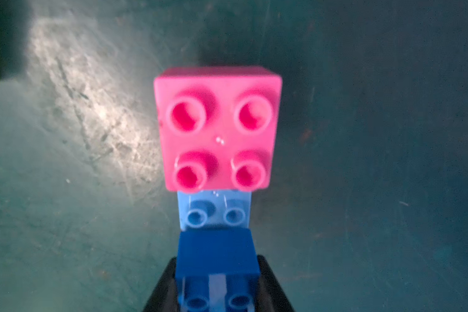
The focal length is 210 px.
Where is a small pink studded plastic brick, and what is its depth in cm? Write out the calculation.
Position in the image: (217, 104)
Opposite edges: (160, 130), (276, 128)
Size in pixels = √((276 − 160)² + (130 − 128)²) = 116 px
True size ≈ 3.4 cm
Distance from the camera = focal length × true size / size in pixels = 210 × 3.4 / 116 = 6.2 cm
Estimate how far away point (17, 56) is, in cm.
8.2
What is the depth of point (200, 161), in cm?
6.3
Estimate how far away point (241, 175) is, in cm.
6.7
